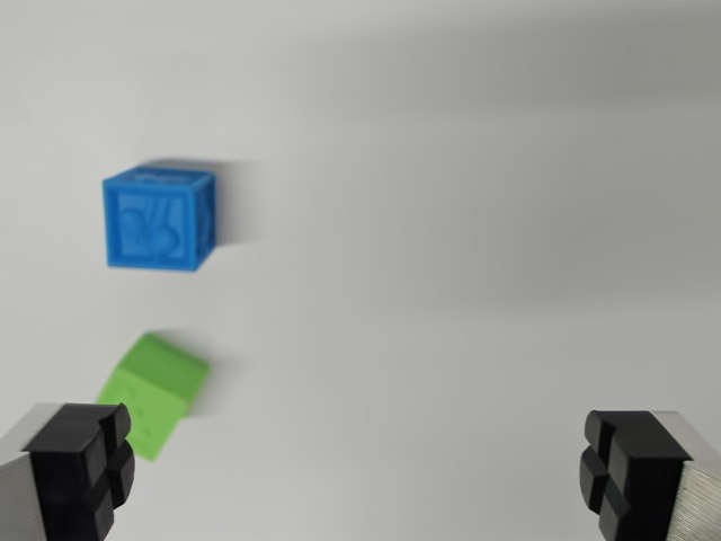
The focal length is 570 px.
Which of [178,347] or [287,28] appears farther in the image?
[178,347]

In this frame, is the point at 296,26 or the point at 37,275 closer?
the point at 296,26

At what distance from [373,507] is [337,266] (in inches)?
8.39

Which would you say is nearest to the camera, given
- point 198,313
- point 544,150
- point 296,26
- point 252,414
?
point 296,26

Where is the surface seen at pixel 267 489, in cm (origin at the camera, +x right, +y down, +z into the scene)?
(-8.4, 17.8, 47.0)

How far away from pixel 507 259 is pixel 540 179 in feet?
0.197

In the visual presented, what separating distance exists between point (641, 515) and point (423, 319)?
32.7cm

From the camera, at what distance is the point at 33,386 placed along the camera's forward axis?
0.436 m

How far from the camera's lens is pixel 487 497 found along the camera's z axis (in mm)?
476

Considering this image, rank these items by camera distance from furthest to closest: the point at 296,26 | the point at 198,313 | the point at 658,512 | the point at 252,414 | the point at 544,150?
the point at 252,414, the point at 198,313, the point at 544,150, the point at 296,26, the point at 658,512

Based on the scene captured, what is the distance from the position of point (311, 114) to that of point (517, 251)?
0.173 meters

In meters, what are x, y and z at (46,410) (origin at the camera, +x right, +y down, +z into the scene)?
(-0.061, 0.026, 0.108)

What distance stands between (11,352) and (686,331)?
1.653ft

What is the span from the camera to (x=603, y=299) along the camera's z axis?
16.59 inches

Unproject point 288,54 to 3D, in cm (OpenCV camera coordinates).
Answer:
(-5.1, -13.9, 36.5)

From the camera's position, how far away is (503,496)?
0.476 metres

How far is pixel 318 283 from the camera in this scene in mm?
414

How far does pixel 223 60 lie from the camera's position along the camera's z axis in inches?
14.38

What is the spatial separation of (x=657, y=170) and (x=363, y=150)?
201mm

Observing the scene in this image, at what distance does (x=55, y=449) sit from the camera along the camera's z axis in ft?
0.312

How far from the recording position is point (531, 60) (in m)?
0.368

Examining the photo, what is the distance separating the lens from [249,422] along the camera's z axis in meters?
0.450

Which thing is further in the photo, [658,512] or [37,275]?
[37,275]
